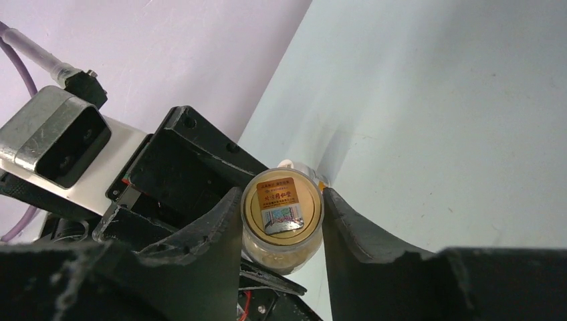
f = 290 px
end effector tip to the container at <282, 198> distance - 0.021 m
